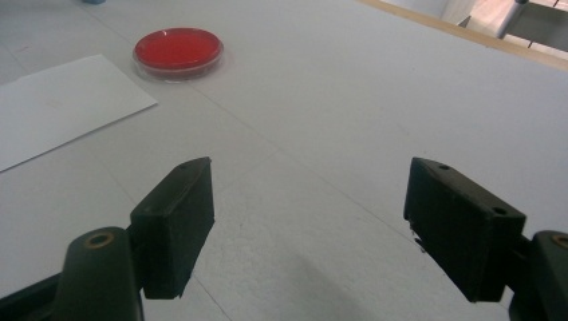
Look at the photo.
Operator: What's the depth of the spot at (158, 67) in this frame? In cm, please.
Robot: Approx. 24.1 cm.
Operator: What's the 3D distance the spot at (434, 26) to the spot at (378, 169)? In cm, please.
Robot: Approx. 34.2 cm.
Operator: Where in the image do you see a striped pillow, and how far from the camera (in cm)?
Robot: Not in the image.
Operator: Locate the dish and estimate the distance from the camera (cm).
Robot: (177, 50), 26.1 cm
